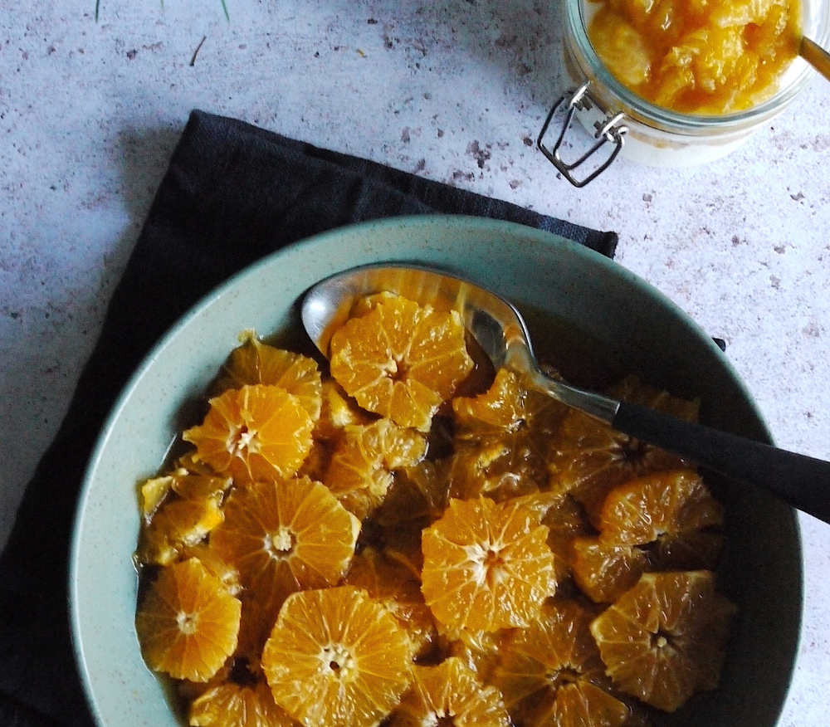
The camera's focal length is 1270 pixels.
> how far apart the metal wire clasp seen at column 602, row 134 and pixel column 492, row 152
Best guess: 5 cm.
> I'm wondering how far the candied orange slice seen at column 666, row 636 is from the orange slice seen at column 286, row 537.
Roughly 15 cm.
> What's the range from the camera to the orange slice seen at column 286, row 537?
The camera is 47 cm from the orange slice seen at column 286, row 537.
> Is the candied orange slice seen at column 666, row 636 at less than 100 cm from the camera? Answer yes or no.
Yes.
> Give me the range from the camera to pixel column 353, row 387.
It's 48 cm away.
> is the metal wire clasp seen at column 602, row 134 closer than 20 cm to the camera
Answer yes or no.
No.
